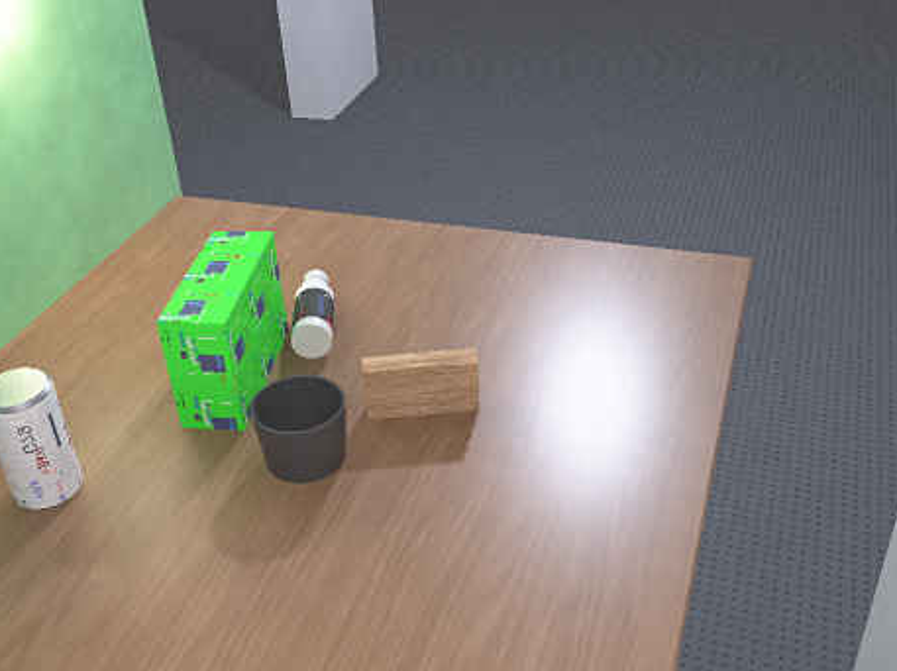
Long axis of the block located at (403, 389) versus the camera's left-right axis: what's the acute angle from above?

6°

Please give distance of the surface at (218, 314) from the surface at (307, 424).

5.6 in

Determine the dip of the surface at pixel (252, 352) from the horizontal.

90°

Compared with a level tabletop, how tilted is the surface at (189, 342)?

90°

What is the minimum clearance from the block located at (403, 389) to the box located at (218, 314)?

4.5 in

